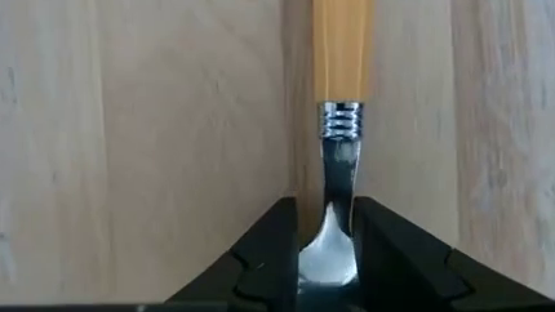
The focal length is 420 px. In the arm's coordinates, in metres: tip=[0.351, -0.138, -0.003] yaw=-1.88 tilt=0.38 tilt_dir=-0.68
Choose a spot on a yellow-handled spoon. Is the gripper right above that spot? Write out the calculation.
Yellow-handled spoon: at (343, 19)
Going straight down, the gripper lands at: (320, 212)
Error right in the image ≈ 0.003 m
Error up in the image ≈ 0.047 m
Image right, in the arm's axes = (cos(yaw), sin(yaw)) = (cos(-1.88), sin(-1.88)) = (-0.304, -0.953)
Image up, in the arm's axes = (-sin(yaw), cos(yaw)) = (0.953, -0.304)
Move = error right × image right + error up × image up = 0.003 × (-0.304, -0.953) + 0.047 × (0.953, -0.304) = (0.044, -0.017) m
Target = tip + move = (0.351, -0.138) + (0.044, -0.017) = (0.395, -0.155) m
Distance to move = √(0.044² + (-0.017)²) = 0.047 m
Lined up (within 0.02 m)? 0.047 ≥ 0.02, so no
